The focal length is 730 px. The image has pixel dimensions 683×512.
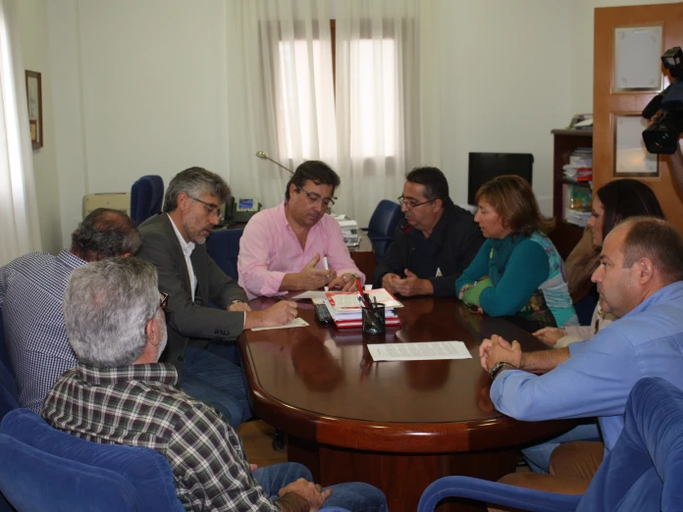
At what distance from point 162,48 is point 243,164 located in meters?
1.18

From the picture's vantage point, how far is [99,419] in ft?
4.56

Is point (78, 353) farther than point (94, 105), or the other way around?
point (94, 105)

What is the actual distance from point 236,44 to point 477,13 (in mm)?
2111

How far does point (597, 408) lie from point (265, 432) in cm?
225

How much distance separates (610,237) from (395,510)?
0.96m

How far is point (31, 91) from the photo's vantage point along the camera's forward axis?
16.5 feet

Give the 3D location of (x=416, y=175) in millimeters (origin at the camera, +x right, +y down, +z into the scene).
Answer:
(366, -395, 3550)

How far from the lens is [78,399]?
143cm

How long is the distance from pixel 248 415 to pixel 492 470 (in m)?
1.02

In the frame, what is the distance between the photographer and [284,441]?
3442 mm

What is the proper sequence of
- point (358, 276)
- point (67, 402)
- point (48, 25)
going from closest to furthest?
point (67, 402) < point (358, 276) < point (48, 25)

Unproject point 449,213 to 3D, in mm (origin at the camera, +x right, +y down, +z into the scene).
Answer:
(536, -211, 3605)

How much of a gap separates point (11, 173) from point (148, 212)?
3.23ft

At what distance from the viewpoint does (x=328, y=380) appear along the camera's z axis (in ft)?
6.53

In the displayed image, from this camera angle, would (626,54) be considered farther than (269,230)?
Yes

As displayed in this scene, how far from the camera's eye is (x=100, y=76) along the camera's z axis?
19.7 feet

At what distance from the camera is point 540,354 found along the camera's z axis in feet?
6.69

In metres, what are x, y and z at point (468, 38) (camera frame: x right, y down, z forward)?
(1.11, -1.91, 6.40)

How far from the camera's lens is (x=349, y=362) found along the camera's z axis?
2142 mm

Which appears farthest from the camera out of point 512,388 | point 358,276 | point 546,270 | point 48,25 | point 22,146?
point 48,25

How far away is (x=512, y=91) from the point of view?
6.49 metres

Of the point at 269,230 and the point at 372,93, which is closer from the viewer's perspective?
the point at 269,230
